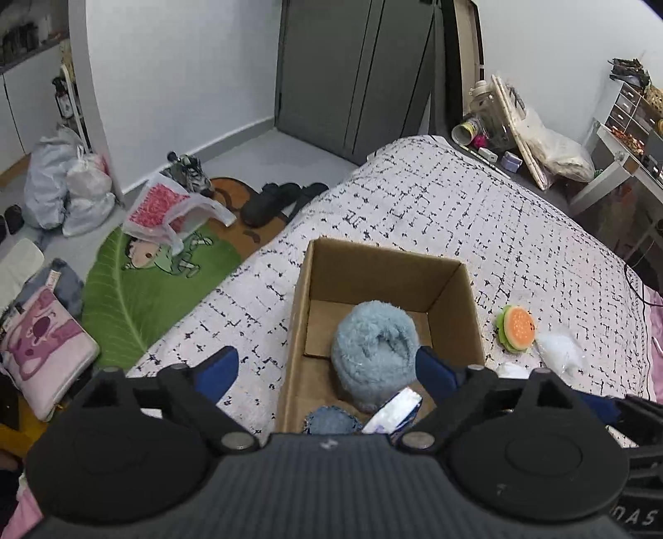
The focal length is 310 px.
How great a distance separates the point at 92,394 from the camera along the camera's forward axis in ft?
0.220

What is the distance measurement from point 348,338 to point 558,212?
0.624m

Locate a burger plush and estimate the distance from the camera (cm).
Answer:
(516, 328), 32.2 cm

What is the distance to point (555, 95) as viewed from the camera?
71.2cm

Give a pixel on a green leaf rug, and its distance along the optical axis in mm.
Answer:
(144,291), 837 mm

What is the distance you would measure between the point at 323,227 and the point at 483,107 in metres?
0.722

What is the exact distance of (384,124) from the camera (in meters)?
1.224

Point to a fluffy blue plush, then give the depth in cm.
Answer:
(374, 350), 25.6 cm

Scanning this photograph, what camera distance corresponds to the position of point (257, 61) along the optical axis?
3.872 feet

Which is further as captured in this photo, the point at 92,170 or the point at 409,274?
the point at 92,170

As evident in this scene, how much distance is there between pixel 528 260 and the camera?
1.470 feet

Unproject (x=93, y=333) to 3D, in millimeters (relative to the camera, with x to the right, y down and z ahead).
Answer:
(-697, 171, 708)

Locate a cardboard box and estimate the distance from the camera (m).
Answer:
[383,265], 0.303 m

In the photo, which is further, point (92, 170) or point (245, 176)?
point (245, 176)

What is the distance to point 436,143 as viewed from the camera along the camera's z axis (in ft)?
2.119

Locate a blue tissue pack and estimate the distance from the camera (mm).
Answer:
(393, 414), 213 mm

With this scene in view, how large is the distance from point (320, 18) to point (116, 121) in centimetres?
95.5

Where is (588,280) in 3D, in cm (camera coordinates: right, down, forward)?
(49.7, 0.9, 43.2)

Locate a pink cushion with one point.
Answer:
(46, 343)

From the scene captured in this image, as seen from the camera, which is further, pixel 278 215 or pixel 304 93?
pixel 304 93

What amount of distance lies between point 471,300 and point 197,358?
0.896ft

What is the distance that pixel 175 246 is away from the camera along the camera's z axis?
2.982ft

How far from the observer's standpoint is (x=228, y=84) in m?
1.141
